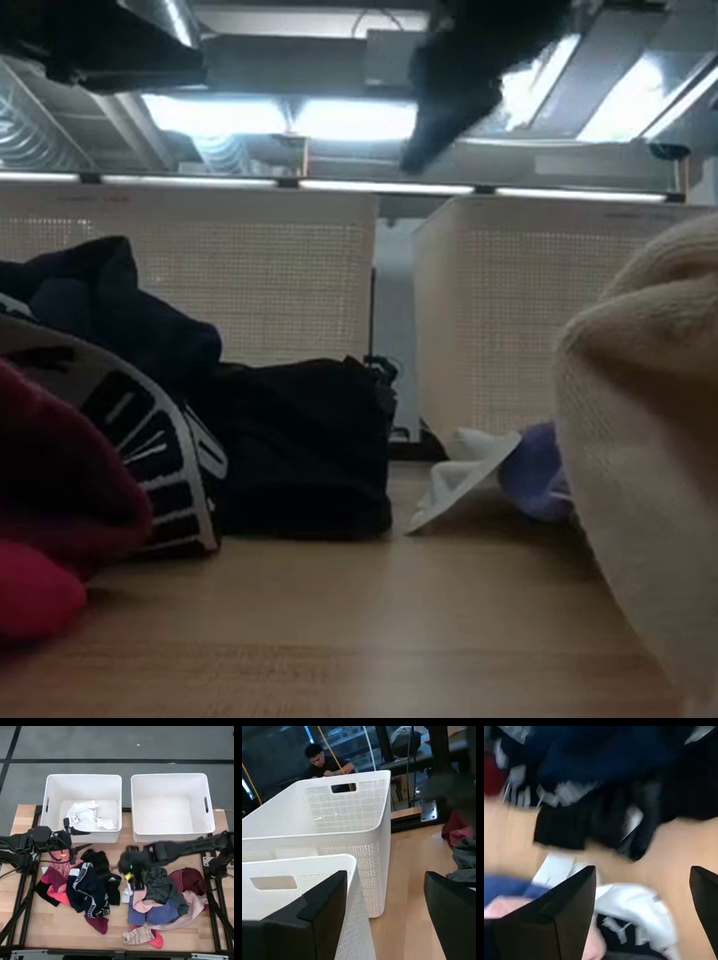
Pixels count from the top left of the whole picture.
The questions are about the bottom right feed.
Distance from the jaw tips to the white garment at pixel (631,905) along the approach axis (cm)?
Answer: Estimated 11.6 centimeters.
